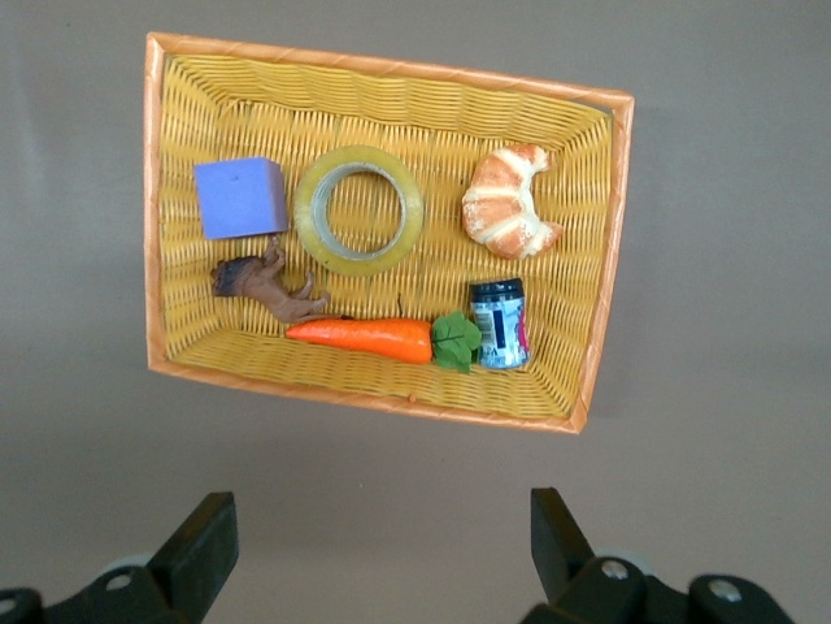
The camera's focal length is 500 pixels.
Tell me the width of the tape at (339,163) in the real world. 11.0 cm
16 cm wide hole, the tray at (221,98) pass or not no
